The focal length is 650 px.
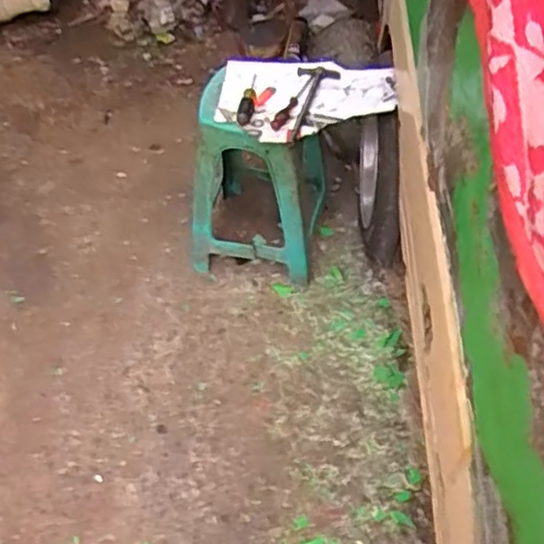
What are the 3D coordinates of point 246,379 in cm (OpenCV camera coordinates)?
(-6.3, 26.6, 157.2)

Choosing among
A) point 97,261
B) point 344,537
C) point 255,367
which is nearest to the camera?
point 344,537

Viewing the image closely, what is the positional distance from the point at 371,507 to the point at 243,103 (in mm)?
932

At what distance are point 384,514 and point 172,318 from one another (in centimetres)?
72.9

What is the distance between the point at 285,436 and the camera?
1.472m

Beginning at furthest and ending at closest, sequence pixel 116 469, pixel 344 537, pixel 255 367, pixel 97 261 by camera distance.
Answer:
pixel 97 261, pixel 255 367, pixel 116 469, pixel 344 537

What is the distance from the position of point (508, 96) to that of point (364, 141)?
1.109 metres

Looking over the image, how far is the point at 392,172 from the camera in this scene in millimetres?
1512

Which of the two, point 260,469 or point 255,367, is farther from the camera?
point 255,367

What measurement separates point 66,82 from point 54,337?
1.212 metres

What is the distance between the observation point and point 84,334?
168.4cm

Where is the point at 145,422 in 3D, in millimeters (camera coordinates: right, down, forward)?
(-300, 359, 1513)

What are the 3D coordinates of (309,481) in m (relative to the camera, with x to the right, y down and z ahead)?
(0.083, 0.471, 1.400)

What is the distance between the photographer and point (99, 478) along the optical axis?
4.707ft

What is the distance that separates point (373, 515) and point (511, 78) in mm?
975

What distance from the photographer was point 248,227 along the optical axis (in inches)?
73.26

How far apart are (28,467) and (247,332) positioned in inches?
23.95

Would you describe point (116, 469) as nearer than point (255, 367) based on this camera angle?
Yes

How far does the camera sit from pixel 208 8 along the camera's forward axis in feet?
8.289

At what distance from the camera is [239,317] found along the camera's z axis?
1.686 metres

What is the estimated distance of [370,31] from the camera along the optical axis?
2.156 meters

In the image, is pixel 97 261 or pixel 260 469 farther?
pixel 97 261

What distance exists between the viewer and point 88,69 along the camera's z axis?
2.435 meters
